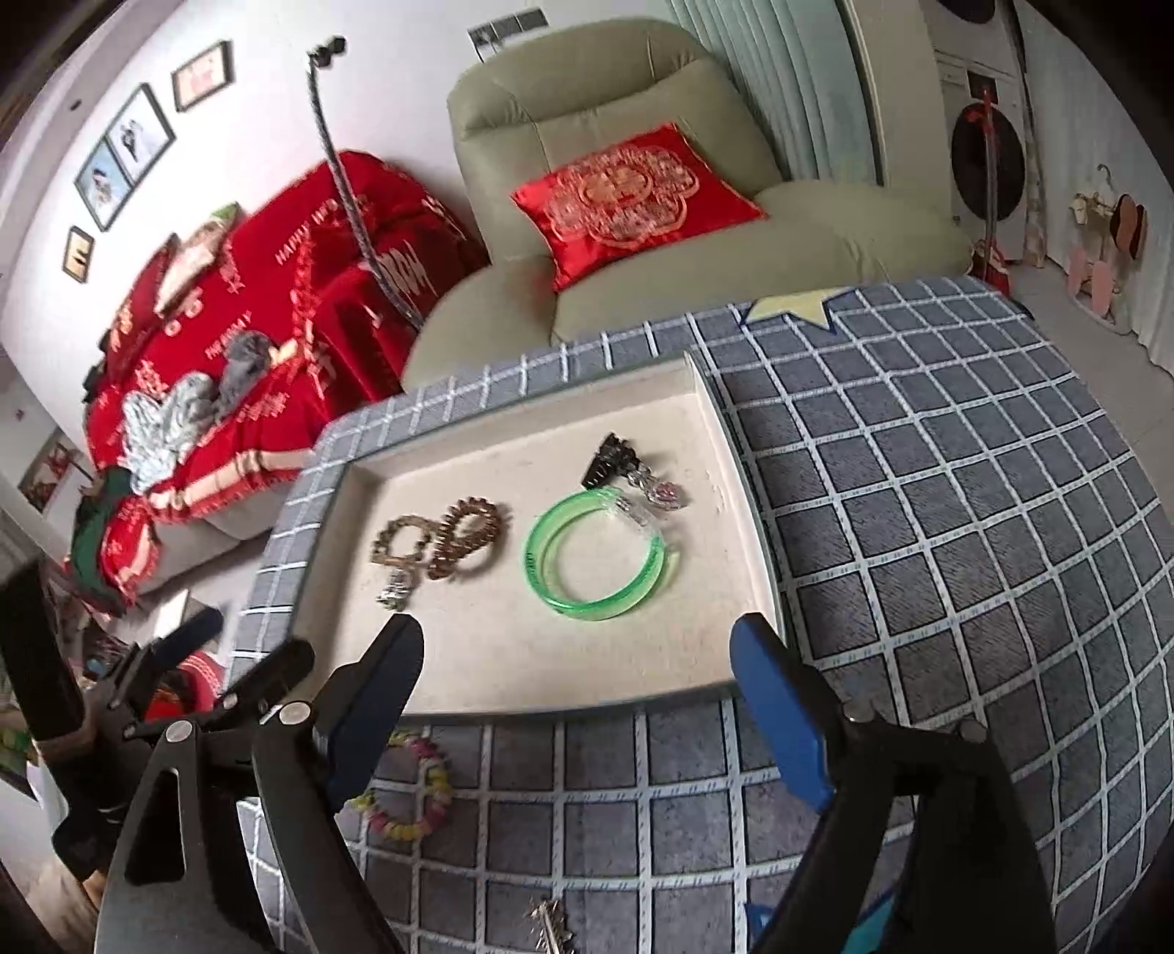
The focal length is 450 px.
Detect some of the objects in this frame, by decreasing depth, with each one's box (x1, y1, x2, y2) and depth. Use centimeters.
1. gray clothing: [214, 331, 272, 423], 116.3 cm
2. red blanket: [87, 153, 487, 599], 115.4 cm
3. red cushion: [512, 124, 765, 291], 68.9 cm
4. brown beaded bracelet: [371, 515, 441, 569], 29.9 cm
5. brown beaded bracelet: [428, 498, 503, 580], 27.2 cm
6. green plastic bracelet: [524, 487, 666, 621], 25.1 cm
7. white shallow box: [292, 357, 782, 716], 23.0 cm
8. colorful beaded bracelet: [350, 732, 453, 842], 18.6 cm

